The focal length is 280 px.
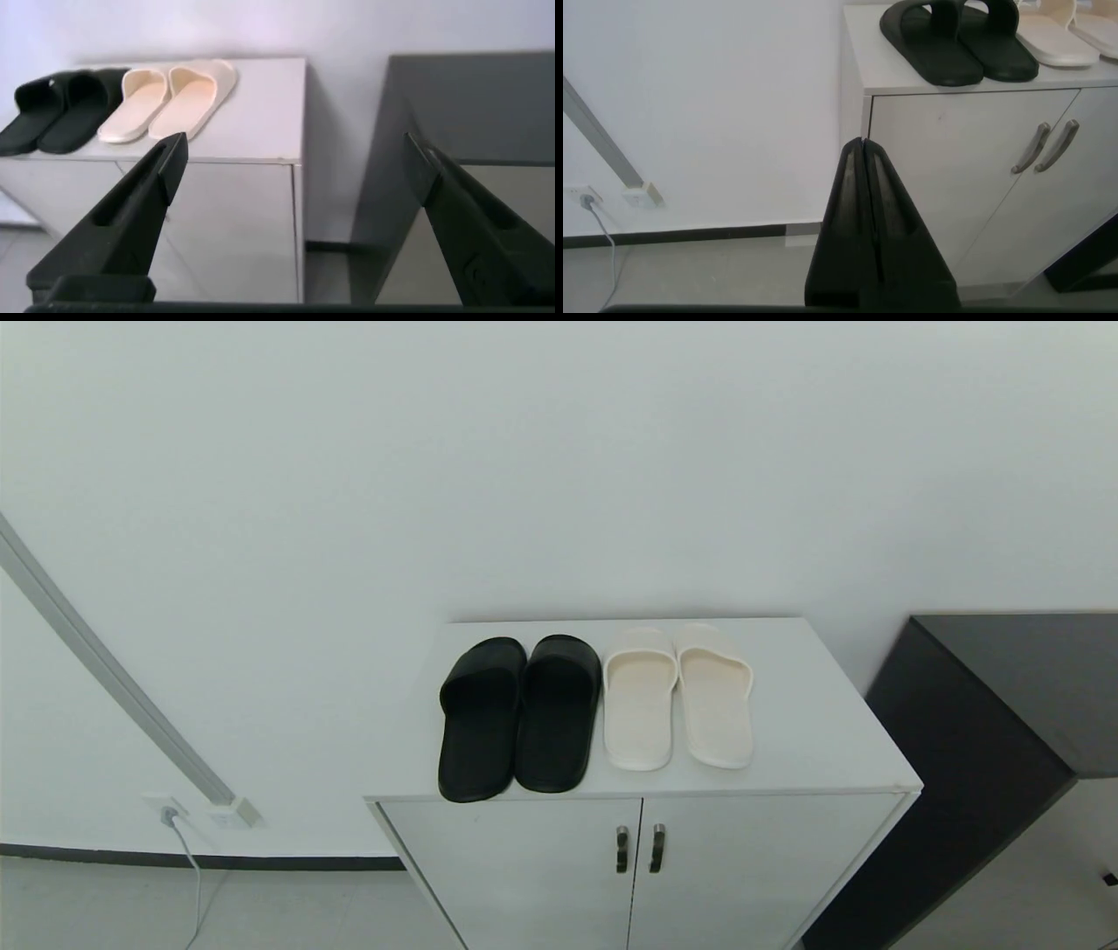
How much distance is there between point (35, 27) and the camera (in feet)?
1.89

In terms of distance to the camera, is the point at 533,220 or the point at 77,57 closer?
the point at 533,220

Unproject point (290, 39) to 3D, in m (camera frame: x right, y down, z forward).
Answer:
(0.030, -0.231, 0.564)

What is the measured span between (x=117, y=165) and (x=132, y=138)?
0.05 m

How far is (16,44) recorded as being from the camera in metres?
0.60

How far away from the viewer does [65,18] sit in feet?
1.83

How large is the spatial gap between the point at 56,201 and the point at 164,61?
1.108ft

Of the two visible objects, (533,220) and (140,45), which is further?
(140,45)

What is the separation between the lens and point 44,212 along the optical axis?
535 mm

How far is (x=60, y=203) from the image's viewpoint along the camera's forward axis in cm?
50.7

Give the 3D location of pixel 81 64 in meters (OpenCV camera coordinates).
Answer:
(-0.430, -0.201, 0.624)

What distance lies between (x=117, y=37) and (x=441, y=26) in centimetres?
64.2

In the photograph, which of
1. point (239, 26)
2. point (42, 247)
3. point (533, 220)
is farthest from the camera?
point (42, 247)

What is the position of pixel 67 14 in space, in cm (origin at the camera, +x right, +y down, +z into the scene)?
(-41.0, -27.7, 55.2)

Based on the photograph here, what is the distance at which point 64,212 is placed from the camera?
529 millimetres

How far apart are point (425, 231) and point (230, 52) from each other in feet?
1.60

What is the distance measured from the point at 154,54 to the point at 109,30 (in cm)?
9.2

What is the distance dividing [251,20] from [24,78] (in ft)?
1.82

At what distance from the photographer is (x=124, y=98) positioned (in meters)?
0.50

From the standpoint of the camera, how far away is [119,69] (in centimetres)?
55.6

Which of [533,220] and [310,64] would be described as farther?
[310,64]

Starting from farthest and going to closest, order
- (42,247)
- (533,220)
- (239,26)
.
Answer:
1. (42,247)
2. (239,26)
3. (533,220)

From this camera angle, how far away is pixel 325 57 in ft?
1.93
